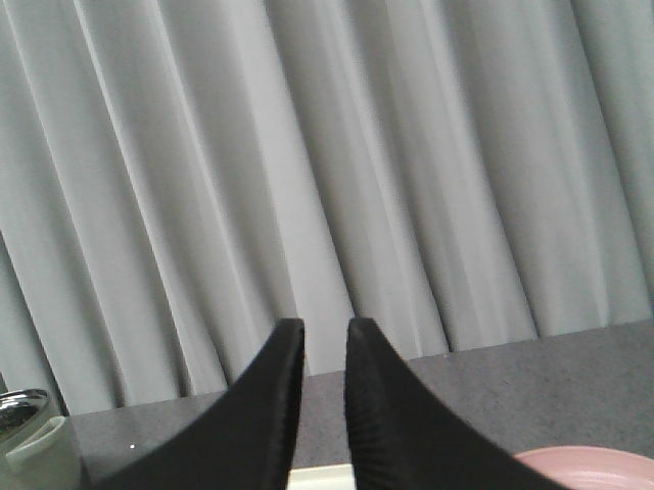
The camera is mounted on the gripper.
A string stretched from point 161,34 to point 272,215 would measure 32.0 cm.
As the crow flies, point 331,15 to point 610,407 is 60.0 cm.
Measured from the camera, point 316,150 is 77.4 cm away.
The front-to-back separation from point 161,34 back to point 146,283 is 11.8 cm.
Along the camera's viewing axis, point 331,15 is 72.1 cm out.
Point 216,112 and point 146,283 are 32.4 cm apart.
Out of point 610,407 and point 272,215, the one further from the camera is point 272,215.
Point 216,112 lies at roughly 79.4 cm from the camera.
